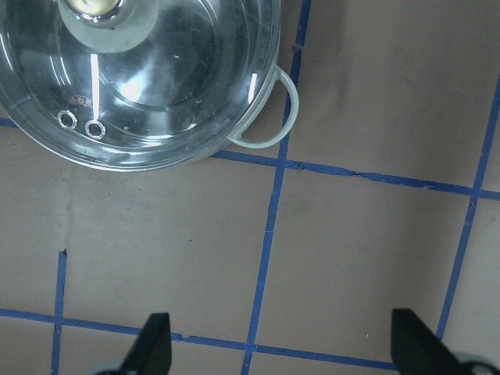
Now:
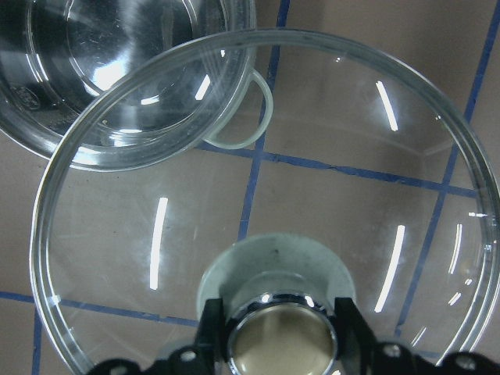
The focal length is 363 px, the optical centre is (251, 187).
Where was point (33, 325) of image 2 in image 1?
[52, 346]
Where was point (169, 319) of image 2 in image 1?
[192, 338]
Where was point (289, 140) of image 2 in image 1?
[313, 146]
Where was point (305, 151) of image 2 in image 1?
[330, 158]
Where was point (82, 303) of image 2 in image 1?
[102, 324]
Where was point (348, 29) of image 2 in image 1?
[368, 34]
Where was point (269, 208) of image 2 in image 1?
[294, 218]
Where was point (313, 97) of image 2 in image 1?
[336, 102]
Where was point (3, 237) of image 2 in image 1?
[23, 254]
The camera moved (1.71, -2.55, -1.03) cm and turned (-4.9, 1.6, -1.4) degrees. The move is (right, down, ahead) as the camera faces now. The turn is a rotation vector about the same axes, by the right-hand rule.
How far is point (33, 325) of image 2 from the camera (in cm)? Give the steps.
Match in image 1: (52, 346)
Lens distortion: small
Corrected for the turn = (52, 346) rotated by (4.9, -1.6, 1.4) degrees = (42, 308)
Shift in y = 308 - 325 = -17 px
Pixels from centre = 308 - 187 = 121 px
Depth = (focal length × move down - pixels from centre × move ahead) / shift = (363 × (-2.55) - 121 × (-1.03)) / (-17) = (-925.65 - (-124.63)) / (-17) = -801.02 / (-17) = 47.1 cm
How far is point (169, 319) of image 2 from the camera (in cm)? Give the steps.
Match in image 1: (192, 338)
Lens distortion: small
Corrected for the turn = (192, 338) rotated by (4.9, -1.6, 1.4) degrees = (180, 302)
Shift in y = 302 - 319 = -17 px
Pixels from centre = 302 - 187 = 115 px
Depth = (focal length × move down - pixels from centre × move ahead) / shift = (363 × (-2.55) - 115 × (-1.03)) / (-17) = (-925.65 - (-118.45)) / (-17) = -807.2 / (-17) = 47.5 cm
